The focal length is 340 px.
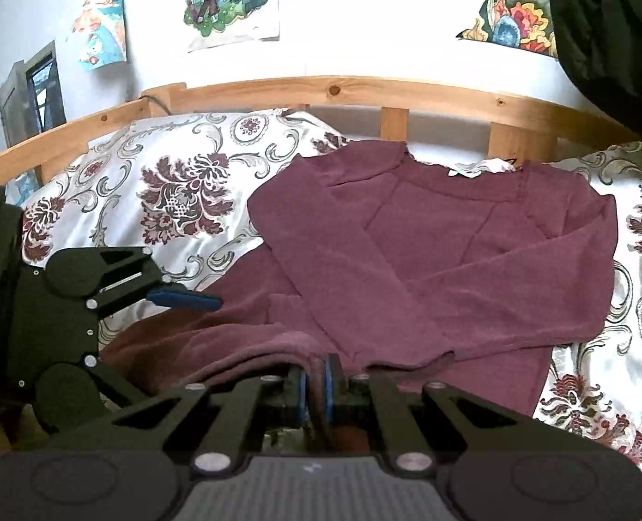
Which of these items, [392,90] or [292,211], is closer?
[292,211]

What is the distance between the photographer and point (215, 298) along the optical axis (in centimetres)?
26.0

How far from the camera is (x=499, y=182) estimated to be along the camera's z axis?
437 millimetres

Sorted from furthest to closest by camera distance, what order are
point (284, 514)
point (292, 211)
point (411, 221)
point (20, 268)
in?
1. point (292, 211)
2. point (411, 221)
3. point (20, 268)
4. point (284, 514)

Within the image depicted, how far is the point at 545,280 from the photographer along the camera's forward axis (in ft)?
0.956

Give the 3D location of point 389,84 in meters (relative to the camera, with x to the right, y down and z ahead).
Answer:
(0.116, -0.301, 0.521)

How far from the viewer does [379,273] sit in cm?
35.1

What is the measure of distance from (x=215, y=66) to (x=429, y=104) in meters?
0.495

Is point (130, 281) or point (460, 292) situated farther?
point (460, 292)

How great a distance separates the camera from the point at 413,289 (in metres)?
0.333

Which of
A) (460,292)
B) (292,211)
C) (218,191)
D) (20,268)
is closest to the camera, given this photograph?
(20,268)

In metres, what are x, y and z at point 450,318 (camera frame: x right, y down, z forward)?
(0.121, 0.053, 0.301)

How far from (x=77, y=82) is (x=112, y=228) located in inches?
36.61

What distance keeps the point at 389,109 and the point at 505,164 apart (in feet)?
0.712

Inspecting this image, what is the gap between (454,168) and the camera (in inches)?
20.04

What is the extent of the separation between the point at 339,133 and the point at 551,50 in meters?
0.445

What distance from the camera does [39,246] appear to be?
359 millimetres

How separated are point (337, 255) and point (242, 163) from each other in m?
0.279

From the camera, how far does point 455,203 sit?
412 millimetres

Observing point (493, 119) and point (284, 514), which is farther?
point (493, 119)

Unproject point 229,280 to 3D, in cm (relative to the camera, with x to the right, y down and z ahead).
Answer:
(-10.4, 2.2, 37.8)

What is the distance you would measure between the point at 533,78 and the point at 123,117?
0.840m

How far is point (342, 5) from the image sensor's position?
0.526 meters
